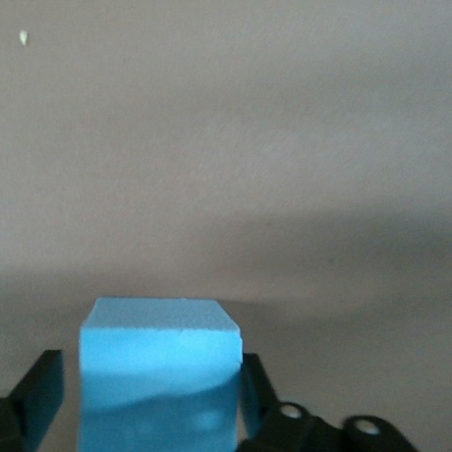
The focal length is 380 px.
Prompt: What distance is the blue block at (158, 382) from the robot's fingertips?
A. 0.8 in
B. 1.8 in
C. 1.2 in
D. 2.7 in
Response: C

